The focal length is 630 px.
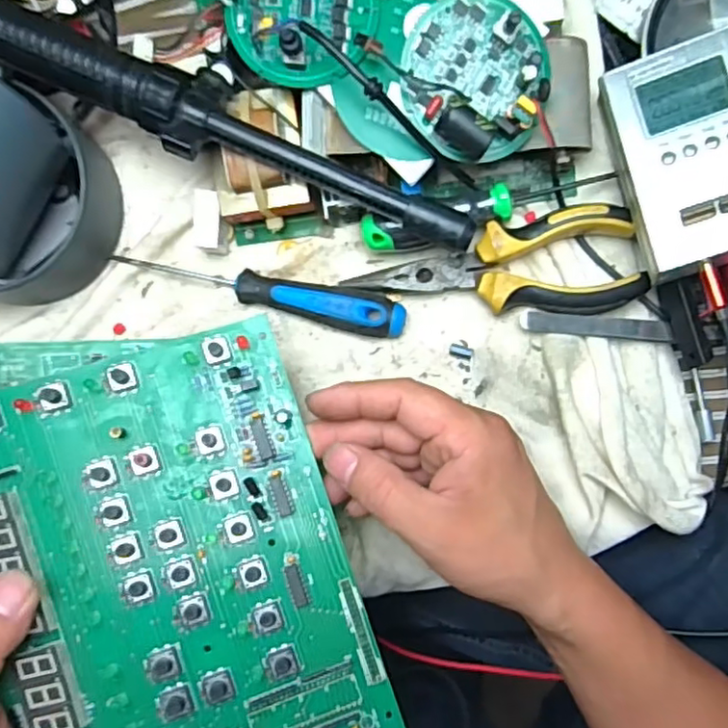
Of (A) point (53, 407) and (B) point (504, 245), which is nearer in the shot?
(A) point (53, 407)

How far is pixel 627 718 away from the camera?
280 mm

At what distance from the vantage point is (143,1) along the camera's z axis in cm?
40.3

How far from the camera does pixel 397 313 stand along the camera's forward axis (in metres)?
0.343

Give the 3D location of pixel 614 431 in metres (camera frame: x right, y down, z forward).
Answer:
(0.130, 0.036, 0.311)

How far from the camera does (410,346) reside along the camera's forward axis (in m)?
0.351

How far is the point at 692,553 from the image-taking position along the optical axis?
13.09 inches

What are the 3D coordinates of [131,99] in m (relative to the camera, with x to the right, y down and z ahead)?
(-0.104, -0.118, 0.318)

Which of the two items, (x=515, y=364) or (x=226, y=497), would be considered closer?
(x=226, y=497)

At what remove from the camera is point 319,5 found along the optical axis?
1.063 ft

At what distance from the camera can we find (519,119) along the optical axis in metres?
0.312

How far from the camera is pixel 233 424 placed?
0.302 metres

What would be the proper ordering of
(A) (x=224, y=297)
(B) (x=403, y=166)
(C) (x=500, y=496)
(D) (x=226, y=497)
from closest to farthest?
(C) (x=500, y=496)
(D) (x=226, y=497)
(B) (x=403, y=166)
(A) (x=224, y=297)

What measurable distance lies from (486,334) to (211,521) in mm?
173

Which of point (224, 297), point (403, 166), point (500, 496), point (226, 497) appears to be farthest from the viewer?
point (224, 297)

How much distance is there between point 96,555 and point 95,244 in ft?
0.582

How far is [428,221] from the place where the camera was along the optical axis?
0.312 meters

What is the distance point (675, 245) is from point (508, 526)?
0.506ft

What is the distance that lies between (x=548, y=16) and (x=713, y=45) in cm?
8.0

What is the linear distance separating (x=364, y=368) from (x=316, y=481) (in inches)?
3.19

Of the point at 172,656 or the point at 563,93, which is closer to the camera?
the point at 172,656

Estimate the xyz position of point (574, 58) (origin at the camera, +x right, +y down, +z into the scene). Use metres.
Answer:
(0.104, -0.147, 0.320)

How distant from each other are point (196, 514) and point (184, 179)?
0.199 m
